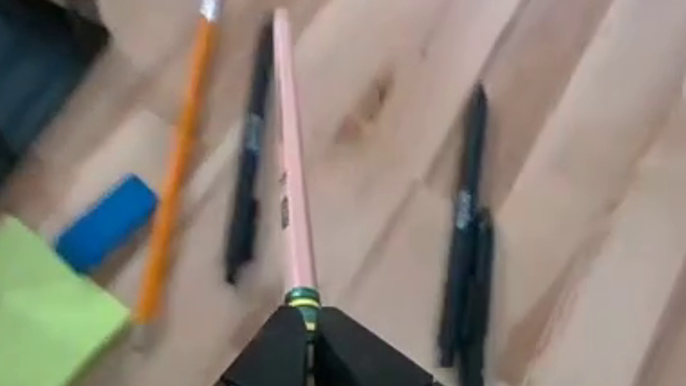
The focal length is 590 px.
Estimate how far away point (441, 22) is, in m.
0.318
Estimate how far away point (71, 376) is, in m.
0.234
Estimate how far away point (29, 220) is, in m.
0.269
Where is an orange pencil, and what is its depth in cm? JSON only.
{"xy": [210, 8], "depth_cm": 31.0}
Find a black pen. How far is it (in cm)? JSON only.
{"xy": [246, 204], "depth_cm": 27.4}
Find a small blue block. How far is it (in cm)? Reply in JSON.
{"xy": [96, 233], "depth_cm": 26.2}
